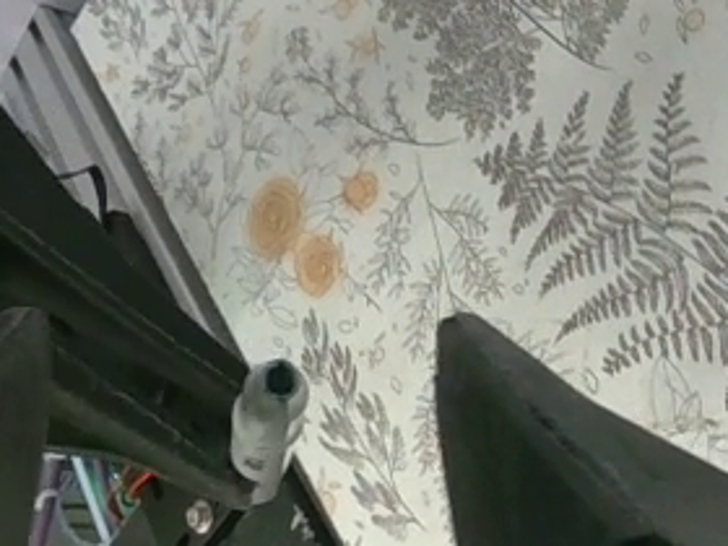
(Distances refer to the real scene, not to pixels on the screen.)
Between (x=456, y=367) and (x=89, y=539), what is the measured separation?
500 mm

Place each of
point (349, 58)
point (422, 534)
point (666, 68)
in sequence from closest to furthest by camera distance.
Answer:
point (666, 68)
point (422, 534)
point (349, 58)

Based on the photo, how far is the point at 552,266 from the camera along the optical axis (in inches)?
16.62

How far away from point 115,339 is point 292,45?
37.7 centimetres

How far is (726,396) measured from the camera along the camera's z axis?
14.53 inches

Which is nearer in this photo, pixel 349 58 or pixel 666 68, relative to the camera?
pixel 666 68

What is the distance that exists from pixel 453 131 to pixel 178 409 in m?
0.290

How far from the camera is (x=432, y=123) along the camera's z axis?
0.475 metres

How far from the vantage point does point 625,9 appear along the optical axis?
41.8cm

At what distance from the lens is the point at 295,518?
0.490 m

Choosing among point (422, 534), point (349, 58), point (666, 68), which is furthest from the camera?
point (349, 58)

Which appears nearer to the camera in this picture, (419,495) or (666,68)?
(666,68)

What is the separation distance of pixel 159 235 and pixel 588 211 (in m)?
0.258

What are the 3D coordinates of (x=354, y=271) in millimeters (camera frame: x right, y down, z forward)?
(-5, -1, 493)

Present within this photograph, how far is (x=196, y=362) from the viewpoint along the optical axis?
0.640 ft

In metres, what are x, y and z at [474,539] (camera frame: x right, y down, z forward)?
(0.012, 0.029, 0.129)

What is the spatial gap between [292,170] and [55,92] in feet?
0.807

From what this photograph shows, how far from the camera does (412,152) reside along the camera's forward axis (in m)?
0.480

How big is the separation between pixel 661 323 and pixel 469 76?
0.135 m

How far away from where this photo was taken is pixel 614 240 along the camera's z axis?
0.406m

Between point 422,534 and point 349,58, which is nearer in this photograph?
point 422,534

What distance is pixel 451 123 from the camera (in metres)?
0.469

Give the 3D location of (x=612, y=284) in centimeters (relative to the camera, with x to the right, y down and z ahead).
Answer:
(8.5, 0.3, 40.4)
